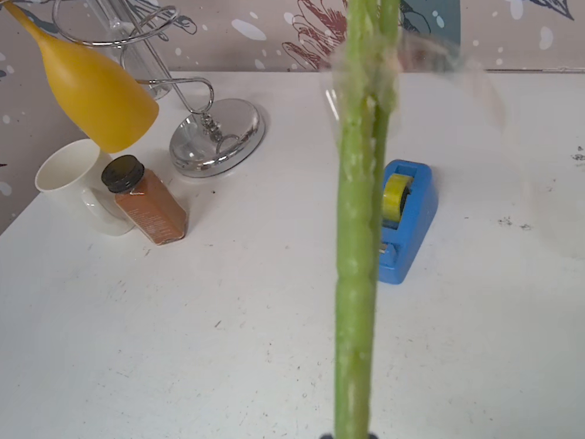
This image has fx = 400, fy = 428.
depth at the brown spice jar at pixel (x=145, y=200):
44.5 centimetres
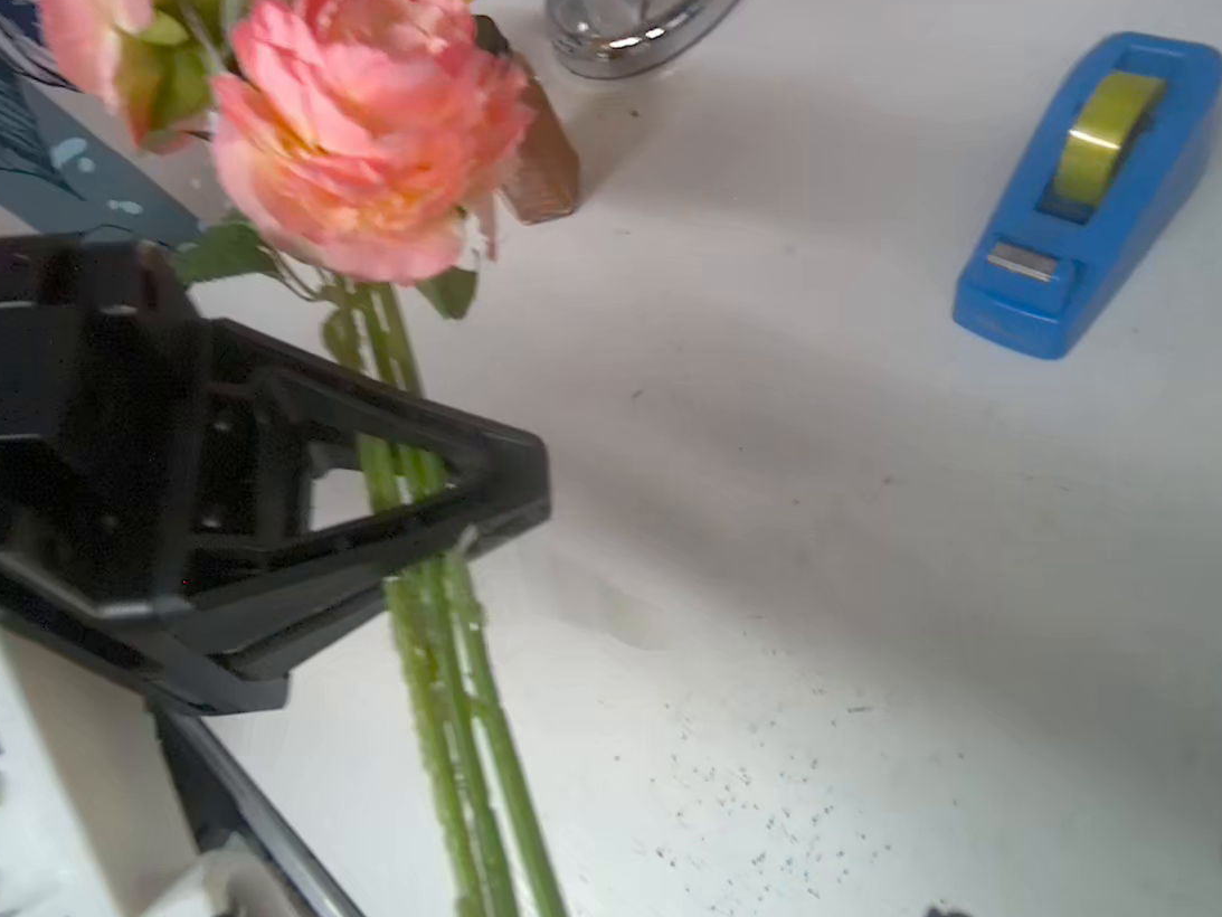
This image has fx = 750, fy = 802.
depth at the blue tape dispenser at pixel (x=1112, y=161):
29.2 centimetres
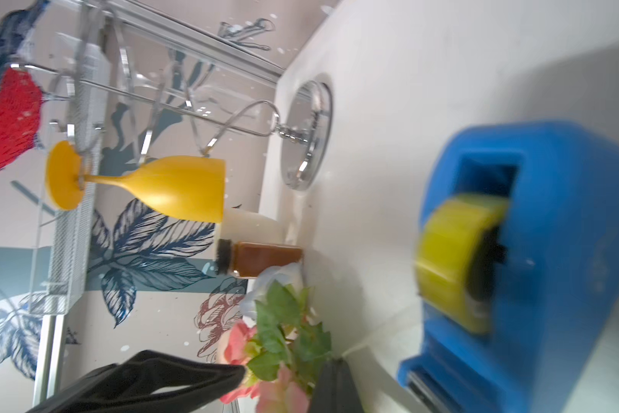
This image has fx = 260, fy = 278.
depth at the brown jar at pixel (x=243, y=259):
31.6 centimetres
